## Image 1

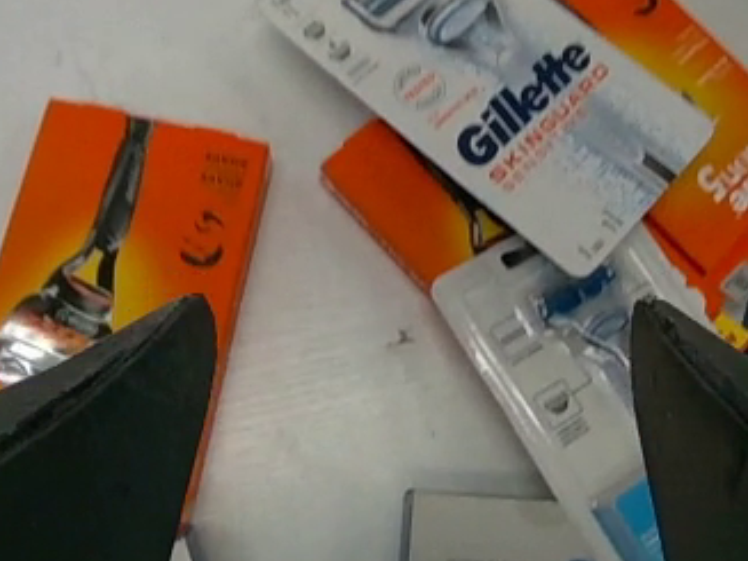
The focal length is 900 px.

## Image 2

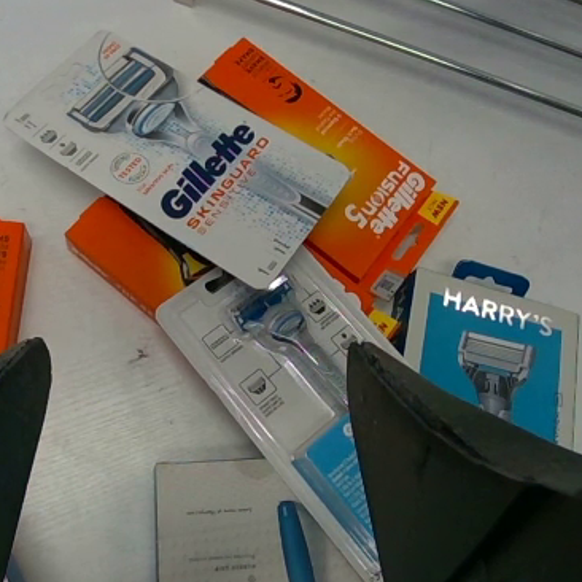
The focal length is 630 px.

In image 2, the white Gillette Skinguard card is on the left.
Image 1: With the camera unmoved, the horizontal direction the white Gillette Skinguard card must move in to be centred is left.
